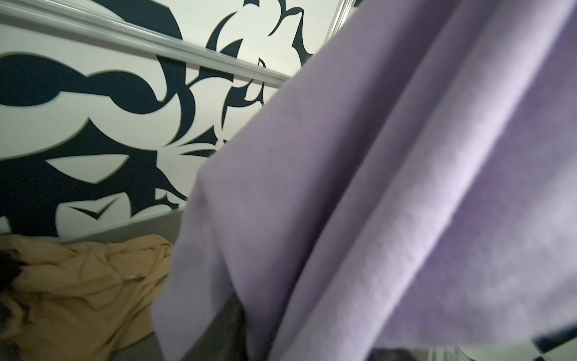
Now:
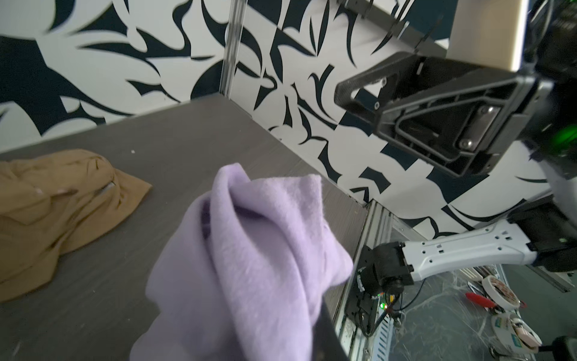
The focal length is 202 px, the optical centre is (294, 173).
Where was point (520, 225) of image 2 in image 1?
moved
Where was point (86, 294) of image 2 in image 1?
out of view
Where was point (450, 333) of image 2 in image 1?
out of view
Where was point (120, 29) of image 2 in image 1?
[212, 141]
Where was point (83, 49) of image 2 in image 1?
[184, 155]
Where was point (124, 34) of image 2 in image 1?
[214, 144]
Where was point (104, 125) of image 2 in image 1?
[176, 210]
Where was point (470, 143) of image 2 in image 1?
out of view
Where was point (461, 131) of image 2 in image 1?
moved
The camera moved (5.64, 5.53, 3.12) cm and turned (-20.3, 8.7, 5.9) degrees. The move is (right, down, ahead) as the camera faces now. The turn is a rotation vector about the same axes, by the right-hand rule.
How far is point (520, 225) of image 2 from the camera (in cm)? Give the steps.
Match in image 1: it moved, so can't triangulate
Depth by eye: about 35.5 cm
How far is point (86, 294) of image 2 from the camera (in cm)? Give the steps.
Match in image 1: out of view, so can't triangulate
Depth by eye: about 31.5 cm
